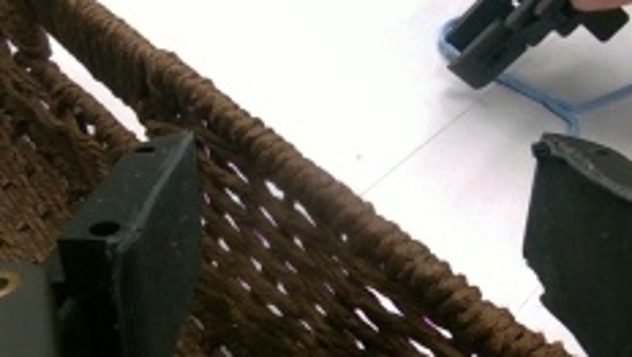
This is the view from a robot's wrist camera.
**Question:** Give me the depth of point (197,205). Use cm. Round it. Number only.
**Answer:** 11

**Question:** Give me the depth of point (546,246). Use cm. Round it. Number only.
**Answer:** 11

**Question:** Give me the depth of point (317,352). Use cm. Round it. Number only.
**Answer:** 17

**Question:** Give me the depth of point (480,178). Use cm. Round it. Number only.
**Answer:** 31

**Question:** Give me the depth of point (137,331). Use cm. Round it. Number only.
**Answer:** 8

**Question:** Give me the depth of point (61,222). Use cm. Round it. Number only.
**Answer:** 26

